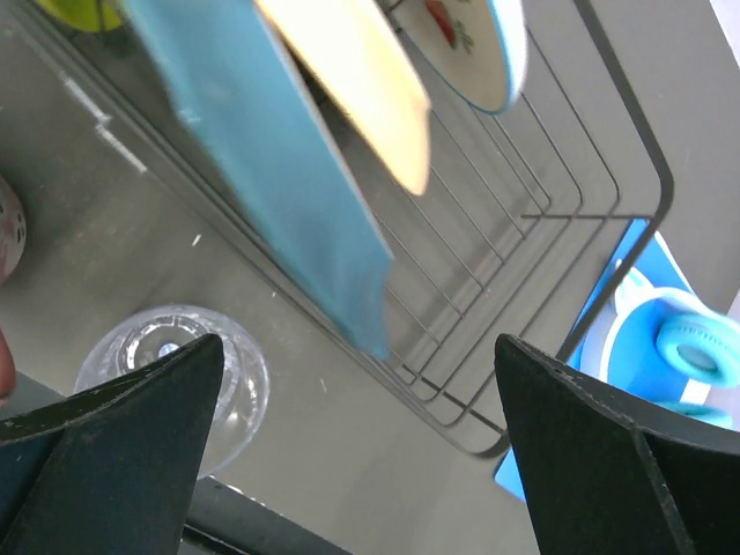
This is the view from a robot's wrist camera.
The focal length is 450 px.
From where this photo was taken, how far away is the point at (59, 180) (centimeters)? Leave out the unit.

25.2

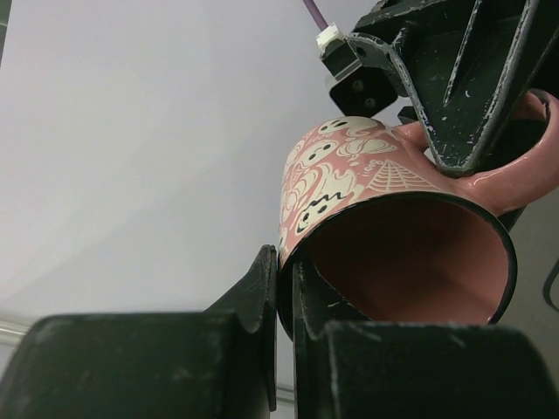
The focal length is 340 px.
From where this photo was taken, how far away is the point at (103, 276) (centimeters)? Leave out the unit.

67.5

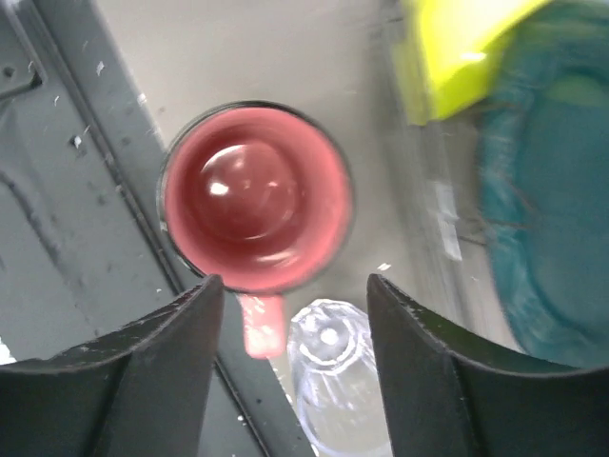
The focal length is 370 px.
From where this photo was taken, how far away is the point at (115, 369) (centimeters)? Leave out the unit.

6.3

